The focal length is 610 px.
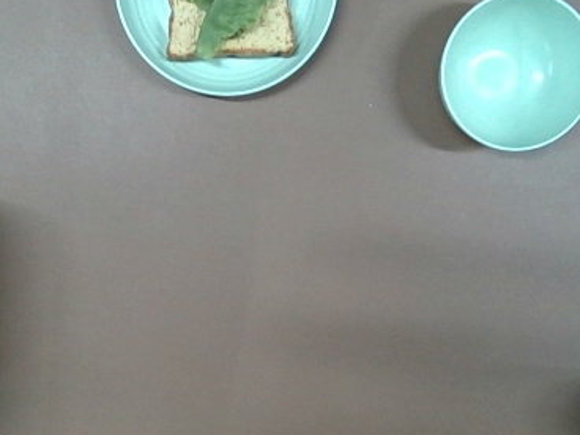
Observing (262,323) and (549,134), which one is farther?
(262,323)

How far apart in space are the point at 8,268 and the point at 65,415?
0.160 metres

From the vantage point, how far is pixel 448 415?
0.627 metres

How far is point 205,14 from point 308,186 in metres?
0.183

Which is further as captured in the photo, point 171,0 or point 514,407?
point 514,407

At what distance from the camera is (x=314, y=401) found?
0.615m

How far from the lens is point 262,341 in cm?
60.6

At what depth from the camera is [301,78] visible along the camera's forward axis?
23.07 inches

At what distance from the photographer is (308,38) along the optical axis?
572 millimetres

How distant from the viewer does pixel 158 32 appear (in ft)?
1.842

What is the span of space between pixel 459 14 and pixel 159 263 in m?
0.369

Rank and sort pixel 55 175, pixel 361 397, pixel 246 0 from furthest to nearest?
pixel 361 397 > pixel 55 175 > pixel 246 0

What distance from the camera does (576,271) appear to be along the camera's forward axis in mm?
622

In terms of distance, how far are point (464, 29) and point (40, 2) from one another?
1.267 ft

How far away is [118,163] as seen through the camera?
0.581 meters

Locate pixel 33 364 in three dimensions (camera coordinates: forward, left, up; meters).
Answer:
(0.592, 0.259, -0.149)

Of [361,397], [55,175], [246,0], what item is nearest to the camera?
[246,0]

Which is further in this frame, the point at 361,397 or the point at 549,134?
the point at 361,397

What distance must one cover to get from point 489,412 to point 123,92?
0.484 m

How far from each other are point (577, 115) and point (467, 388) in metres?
0.280

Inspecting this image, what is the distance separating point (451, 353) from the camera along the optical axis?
62.1 cm

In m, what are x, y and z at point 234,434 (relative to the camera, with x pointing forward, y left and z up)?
(0.613, 0.058, -0.222)

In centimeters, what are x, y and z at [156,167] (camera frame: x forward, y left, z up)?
(58.4, 12.9, 4.7)
